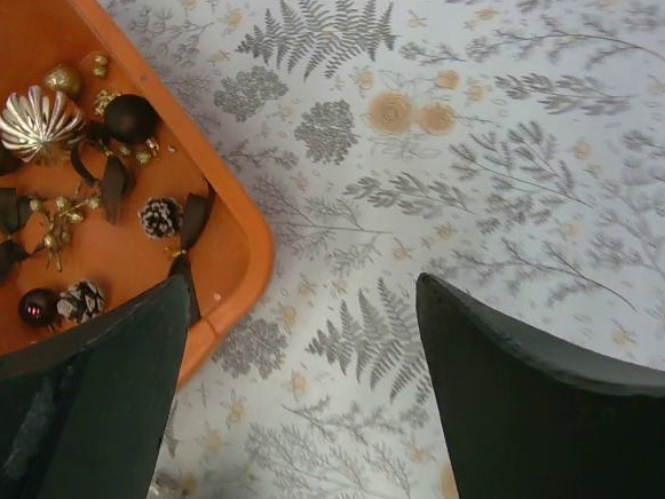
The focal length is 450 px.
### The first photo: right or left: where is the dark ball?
left

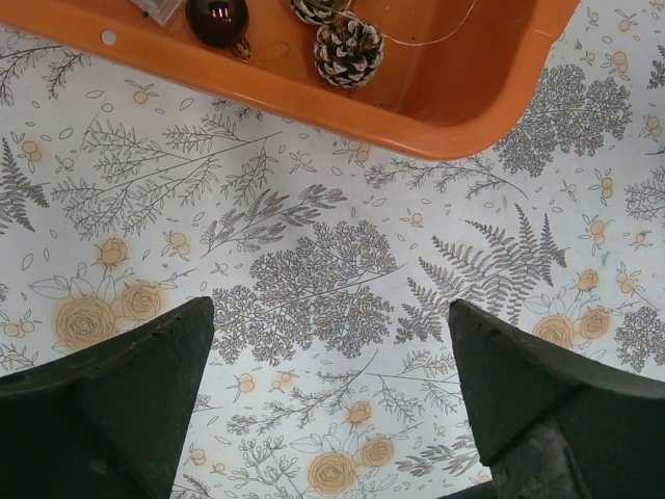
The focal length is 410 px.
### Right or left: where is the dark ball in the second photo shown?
left

